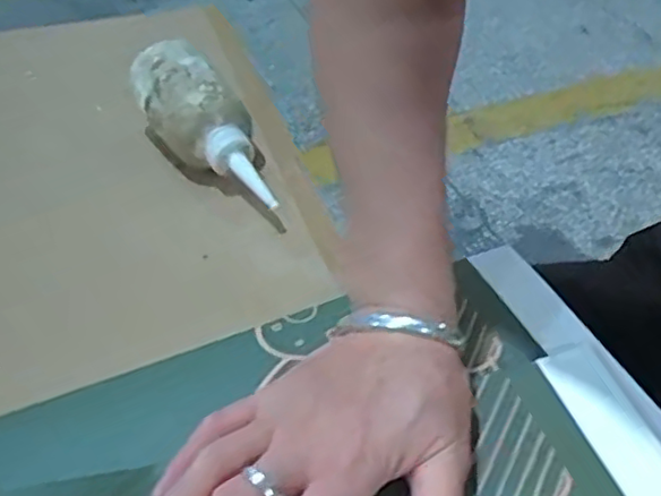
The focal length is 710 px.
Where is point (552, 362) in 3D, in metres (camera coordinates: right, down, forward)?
(0.116, 0.060, 0.365)

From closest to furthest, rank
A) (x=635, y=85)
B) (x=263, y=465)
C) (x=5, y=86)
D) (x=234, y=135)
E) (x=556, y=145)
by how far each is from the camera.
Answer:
(x=263, y=465), (x=234, y=135), (x=5, y=86), (x=556, y=145), (x=635, y=85)

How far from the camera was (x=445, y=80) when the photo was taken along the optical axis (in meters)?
0.317

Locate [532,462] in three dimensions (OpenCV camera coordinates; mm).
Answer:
(93, 98, 321)

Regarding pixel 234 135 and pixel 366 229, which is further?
pixel 234 135

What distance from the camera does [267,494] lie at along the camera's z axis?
0.938 feet

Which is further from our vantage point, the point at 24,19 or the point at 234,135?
the point at 24,19

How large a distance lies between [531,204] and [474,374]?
1.349m

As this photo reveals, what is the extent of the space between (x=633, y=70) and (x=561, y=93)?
273mm

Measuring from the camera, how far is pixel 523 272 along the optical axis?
426 mm

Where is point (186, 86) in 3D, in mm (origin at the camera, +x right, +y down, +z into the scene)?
(-94, -106, 472)

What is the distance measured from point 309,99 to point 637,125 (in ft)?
3.010

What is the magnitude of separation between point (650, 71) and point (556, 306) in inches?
79.62

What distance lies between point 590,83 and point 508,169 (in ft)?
1.999

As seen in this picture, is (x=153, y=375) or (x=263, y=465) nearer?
(x=263, y=465)

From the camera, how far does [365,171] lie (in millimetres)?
320

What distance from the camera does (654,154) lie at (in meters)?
1.783

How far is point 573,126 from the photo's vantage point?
1.922 meters

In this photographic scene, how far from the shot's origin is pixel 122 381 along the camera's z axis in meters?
0.365

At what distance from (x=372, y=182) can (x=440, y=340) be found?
3.07 inches

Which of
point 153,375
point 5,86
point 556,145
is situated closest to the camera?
point 153,375

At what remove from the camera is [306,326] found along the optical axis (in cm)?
38.6

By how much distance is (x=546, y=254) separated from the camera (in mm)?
1528
